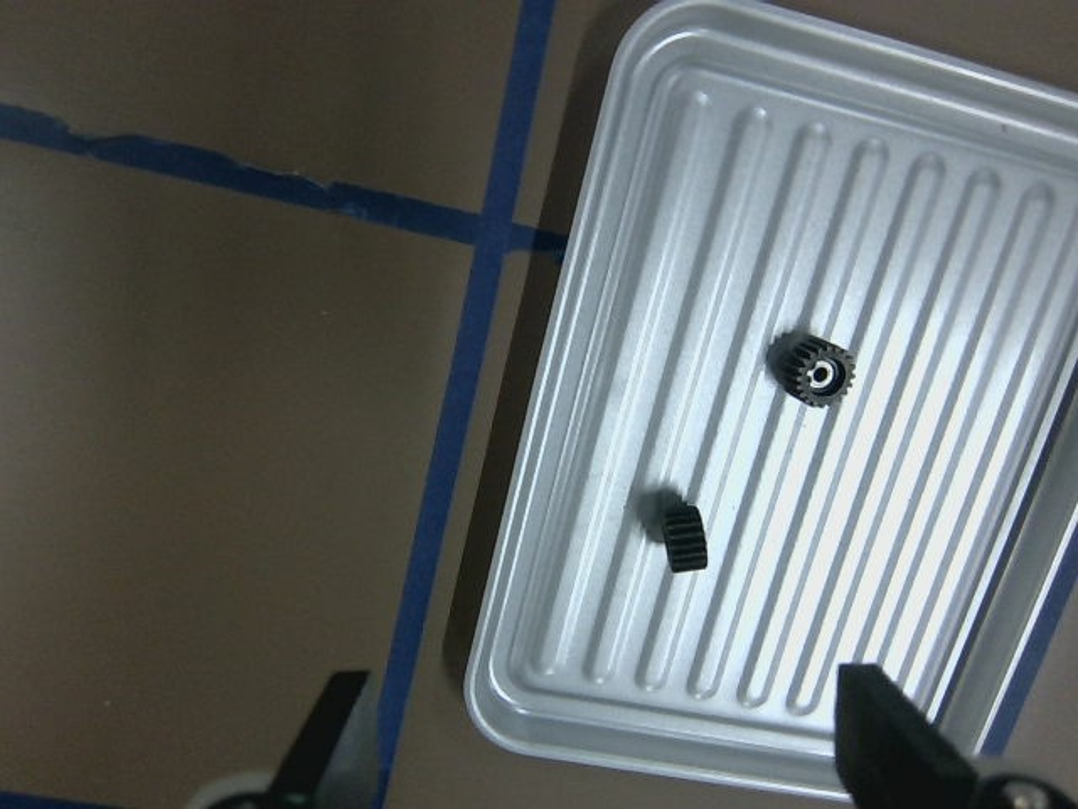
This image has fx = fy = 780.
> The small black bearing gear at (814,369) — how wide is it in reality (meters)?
roughly 0.026 meters
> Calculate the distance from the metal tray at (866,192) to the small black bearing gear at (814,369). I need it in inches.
roughly 2.3 inches
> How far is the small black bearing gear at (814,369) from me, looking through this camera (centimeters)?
roughly 25.6 centimeters
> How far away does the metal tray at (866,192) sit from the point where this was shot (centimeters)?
roughly 25.2 centimeters
